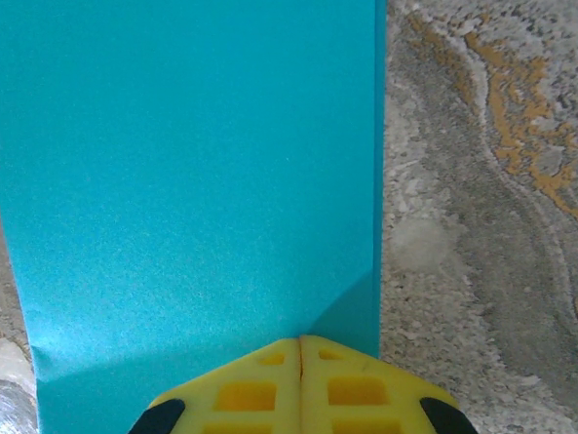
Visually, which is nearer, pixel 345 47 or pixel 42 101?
pixel 345 47

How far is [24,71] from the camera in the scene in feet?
0.295

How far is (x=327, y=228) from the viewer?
81mm

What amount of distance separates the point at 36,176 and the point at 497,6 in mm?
109

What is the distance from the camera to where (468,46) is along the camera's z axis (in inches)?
2.67

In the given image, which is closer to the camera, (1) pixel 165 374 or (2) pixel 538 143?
(2) pixel 538 143

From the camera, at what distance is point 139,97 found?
8.4cm

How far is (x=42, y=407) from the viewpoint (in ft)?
0.393

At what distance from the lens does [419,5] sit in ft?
0.222

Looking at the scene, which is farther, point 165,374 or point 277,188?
point 165,374

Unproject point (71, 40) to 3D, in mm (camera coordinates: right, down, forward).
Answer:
(-49, -39, 85)

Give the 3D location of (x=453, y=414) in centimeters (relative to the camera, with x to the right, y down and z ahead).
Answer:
(2.5, 3.1, 5.8)

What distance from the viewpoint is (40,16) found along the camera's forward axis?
3.36 inches

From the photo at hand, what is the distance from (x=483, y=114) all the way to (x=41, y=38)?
0.097 meters

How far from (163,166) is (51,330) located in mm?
63

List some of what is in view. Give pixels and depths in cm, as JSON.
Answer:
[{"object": "sheet", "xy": [181, 175], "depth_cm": 8.7}]

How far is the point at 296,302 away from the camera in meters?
0.088
